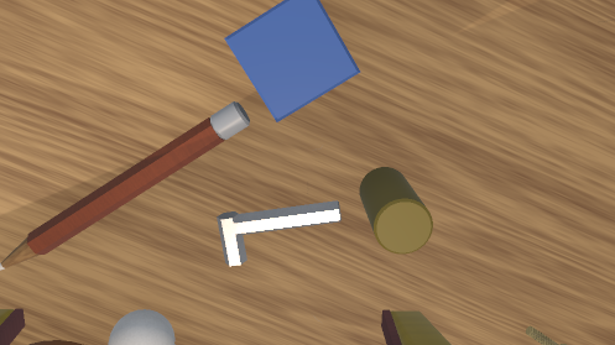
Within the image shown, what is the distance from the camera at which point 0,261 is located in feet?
0.696

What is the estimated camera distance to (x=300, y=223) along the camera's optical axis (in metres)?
0.203

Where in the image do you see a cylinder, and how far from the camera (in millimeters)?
(395, 210), 168 millimeters

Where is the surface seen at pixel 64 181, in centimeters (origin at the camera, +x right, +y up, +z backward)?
(-9.3, -0.3, -20.4)

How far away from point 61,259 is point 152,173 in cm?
5.7

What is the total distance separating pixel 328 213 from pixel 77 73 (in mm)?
106

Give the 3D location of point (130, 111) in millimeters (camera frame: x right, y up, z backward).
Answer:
(-66, 23, -197)

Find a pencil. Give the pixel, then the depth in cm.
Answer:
[130, 183], 19.5 cm

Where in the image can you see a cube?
[292,53]

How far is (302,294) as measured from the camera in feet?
0.719

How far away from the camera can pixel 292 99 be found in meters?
0.167

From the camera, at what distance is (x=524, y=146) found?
0.204 metres

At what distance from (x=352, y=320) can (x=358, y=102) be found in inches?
3.58

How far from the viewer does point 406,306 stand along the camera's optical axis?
222 millimetres

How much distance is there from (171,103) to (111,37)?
31mm

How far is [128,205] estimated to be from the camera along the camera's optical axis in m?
0.207

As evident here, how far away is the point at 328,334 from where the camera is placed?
224 millimetres

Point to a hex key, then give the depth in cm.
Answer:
(270, 223), 20.2 cm
